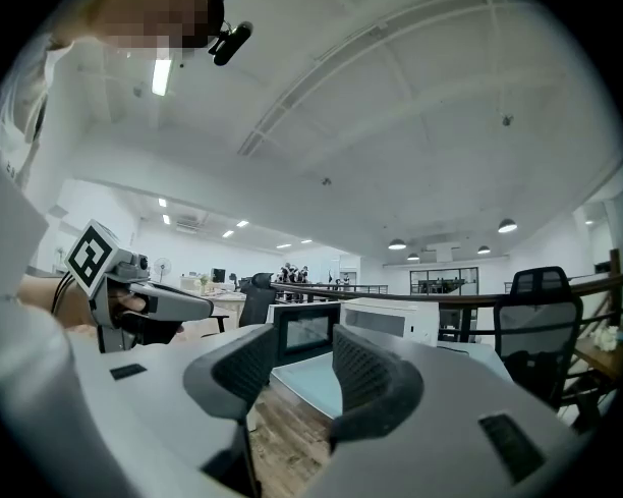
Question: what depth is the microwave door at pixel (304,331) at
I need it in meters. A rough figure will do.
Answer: Approximately 0.6 metres.

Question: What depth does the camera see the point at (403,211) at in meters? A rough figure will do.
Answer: Approximately 4.5 metres.

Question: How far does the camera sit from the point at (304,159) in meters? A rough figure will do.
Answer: Approximately 2.9 metres.

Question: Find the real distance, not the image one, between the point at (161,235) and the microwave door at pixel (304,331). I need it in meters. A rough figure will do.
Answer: Approximately 7.4 metres.

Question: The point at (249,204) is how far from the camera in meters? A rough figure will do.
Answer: Approximately 2.7 metres.

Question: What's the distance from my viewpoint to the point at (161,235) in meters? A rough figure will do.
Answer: Approximately 4.7 metres.

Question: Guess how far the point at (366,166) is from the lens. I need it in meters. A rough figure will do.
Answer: Approximately 3.1 metres.

